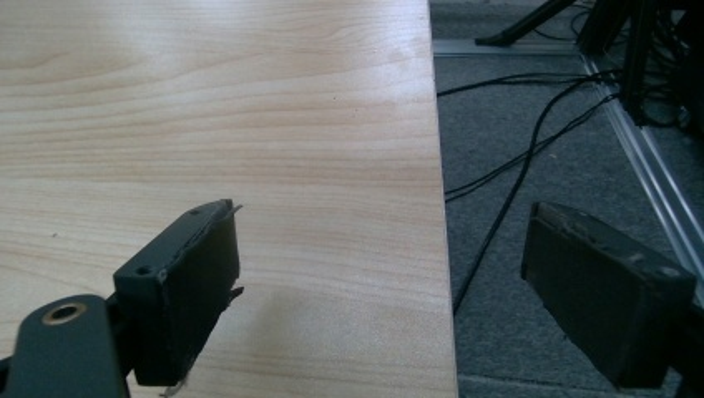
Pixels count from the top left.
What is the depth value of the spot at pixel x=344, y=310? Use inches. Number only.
4.2
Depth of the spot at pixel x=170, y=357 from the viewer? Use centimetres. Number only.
6.4
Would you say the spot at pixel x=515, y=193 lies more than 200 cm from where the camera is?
No.
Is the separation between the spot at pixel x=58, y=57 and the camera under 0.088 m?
No.
